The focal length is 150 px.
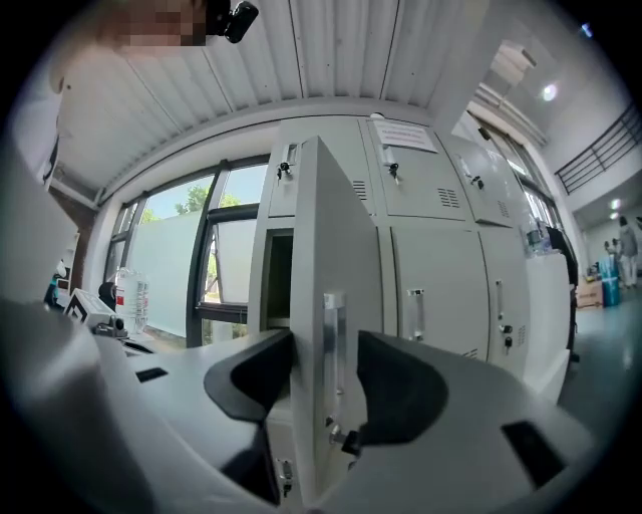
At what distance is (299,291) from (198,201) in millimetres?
1899

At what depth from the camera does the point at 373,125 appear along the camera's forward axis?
16.84 inches

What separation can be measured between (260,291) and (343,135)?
526mm

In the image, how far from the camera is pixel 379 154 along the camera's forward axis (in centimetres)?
39.0

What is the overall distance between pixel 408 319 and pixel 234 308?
114.9 cm

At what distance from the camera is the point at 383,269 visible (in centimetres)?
30.6

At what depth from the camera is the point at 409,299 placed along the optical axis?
28.9 centimetres

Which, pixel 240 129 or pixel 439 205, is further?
pixel 240 129

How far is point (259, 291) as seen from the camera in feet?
1.013

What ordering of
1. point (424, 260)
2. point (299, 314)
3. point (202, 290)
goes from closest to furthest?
point (299, 314), point (424, 260), point (202, 290)

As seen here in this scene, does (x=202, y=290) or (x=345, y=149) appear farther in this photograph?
(x=202, y=290)

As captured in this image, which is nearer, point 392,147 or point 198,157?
point 392,147

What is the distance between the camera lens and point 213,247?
1.215m

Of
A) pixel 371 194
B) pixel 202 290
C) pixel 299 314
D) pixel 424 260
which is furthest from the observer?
pixel 202 290

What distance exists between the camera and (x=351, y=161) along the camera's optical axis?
0.384 m

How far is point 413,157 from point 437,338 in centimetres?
51.2

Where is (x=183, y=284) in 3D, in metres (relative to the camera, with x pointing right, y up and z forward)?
(-1.305, -0.257, 1.097)

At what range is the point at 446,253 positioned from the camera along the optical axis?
309mm

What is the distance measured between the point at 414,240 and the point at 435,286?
0.380ft

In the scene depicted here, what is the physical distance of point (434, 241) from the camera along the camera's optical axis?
1.040ft

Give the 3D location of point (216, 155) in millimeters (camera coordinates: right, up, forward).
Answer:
(-1141, 1081, 1229)

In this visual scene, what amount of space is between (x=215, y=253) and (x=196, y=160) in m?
1.125

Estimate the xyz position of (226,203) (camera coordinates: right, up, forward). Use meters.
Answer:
(-0.964, 0.530, 1.304)
